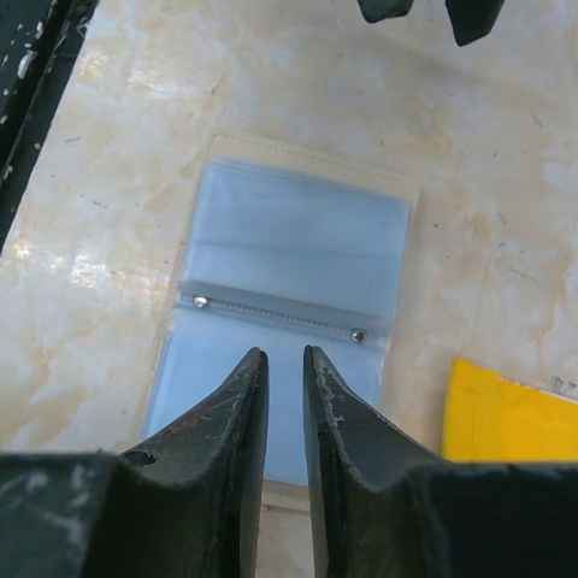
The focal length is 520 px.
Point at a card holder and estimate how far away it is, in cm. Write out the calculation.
Location: (289, 277)
Edge pixels: (175, 300), (385, 349)
Size in pixels = sqrt((385 - 175)^2 + (349 - 300)^2) = 216 px
Physical size: about 9.8 cm
Distance from the camera = focal length * physical size / size in pixels = 520 * 9.8 / 216 = 23.6 cm
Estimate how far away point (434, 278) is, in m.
0.253
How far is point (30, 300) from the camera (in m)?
0.221
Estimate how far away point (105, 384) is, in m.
0.220
